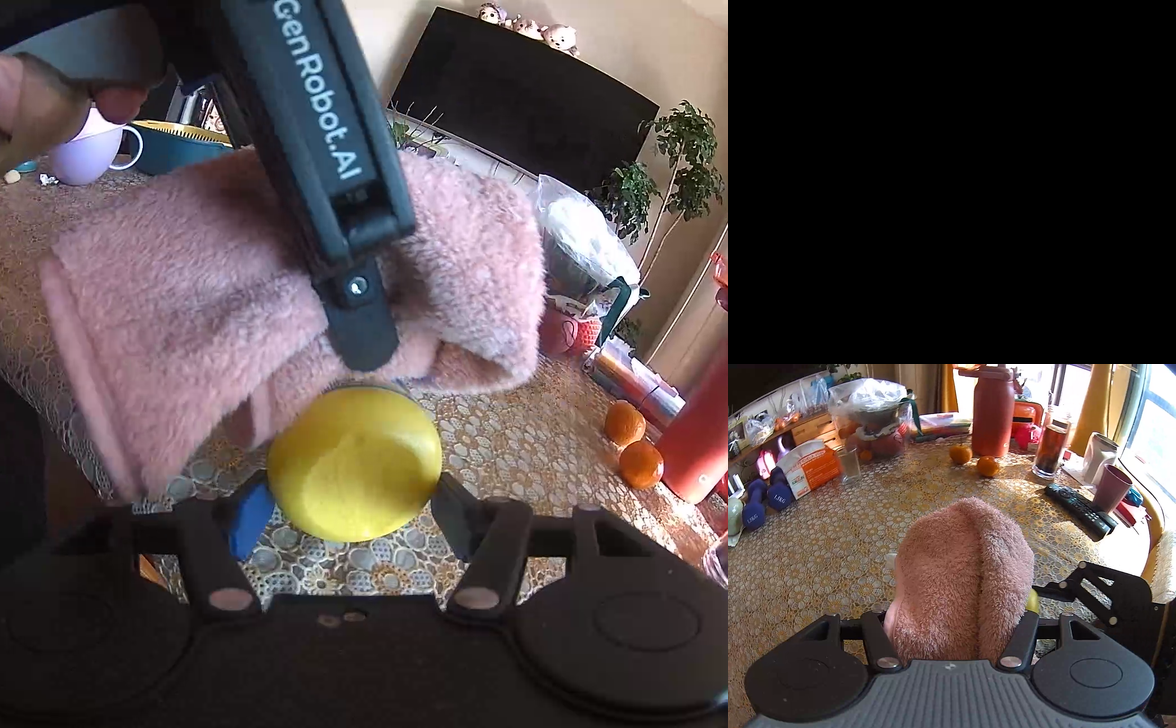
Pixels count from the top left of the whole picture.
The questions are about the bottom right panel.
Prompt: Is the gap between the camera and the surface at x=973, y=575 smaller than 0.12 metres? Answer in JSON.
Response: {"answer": true}

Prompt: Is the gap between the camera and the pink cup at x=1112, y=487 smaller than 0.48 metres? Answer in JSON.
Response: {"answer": true}

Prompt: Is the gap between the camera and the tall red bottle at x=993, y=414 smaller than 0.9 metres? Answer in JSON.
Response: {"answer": true}

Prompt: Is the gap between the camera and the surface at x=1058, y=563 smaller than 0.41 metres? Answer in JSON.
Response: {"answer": true}

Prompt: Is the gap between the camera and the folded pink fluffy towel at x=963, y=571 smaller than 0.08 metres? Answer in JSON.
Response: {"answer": false}

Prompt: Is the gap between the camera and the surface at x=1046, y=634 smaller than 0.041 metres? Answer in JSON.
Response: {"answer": false}

